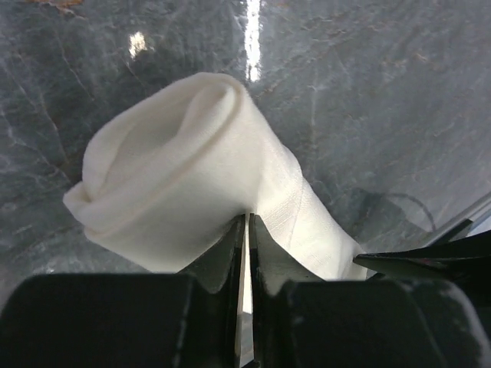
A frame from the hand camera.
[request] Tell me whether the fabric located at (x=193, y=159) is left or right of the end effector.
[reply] It's left for the fabric located at (x=193, y=159).
